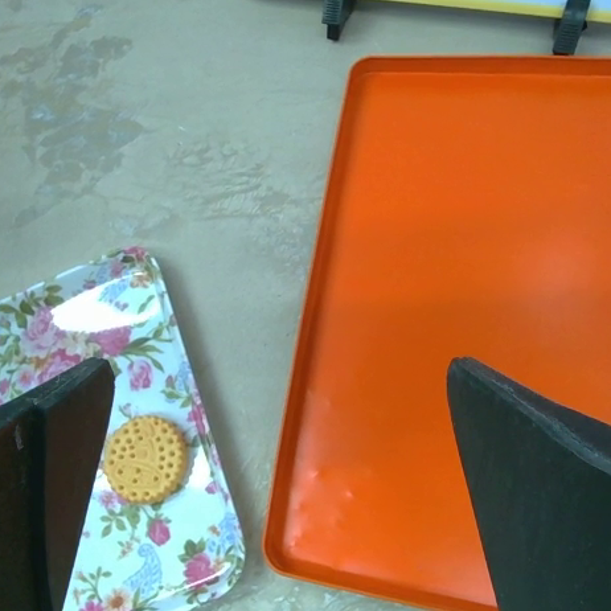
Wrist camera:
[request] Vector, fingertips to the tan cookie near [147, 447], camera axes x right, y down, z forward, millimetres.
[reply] [-74, 60, 168]
